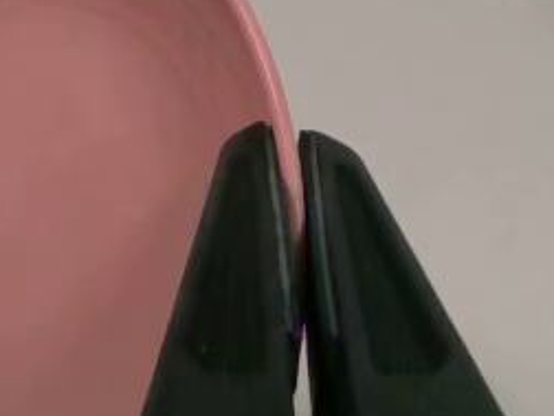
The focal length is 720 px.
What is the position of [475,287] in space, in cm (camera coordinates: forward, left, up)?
(44.0, -11.8, -4.6)

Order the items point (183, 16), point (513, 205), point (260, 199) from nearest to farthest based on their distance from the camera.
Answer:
point (260, 199)
point (183, 16)
point (513, 205)

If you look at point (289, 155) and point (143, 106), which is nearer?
point (289, 155)

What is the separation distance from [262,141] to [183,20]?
0.044m

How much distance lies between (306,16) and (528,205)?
260mm

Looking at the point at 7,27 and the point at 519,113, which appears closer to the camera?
the point at 7,27

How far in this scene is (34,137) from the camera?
0.524ft

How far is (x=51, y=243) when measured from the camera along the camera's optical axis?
15.6 cm

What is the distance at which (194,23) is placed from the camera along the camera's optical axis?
134 millimetres

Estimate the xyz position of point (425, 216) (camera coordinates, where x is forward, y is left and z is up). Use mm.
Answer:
(479, -96, -5)

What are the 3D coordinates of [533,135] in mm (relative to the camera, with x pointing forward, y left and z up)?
(543, -189, 55)

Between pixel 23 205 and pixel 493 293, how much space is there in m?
0.337

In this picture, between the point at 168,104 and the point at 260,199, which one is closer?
the point at 260,199

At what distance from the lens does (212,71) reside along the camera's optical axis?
0.431 ft

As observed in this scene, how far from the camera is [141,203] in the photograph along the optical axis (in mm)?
144

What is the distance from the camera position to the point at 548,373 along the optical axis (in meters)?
0.401

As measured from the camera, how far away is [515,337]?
0.416 metres

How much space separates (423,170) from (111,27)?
388 millimetres

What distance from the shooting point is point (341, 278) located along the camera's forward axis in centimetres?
8.8

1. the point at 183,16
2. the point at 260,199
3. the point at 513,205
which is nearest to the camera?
the point at 260,199

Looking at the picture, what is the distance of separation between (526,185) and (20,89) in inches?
16.28

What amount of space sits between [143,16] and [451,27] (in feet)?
1.738

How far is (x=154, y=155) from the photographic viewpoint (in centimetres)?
14.3
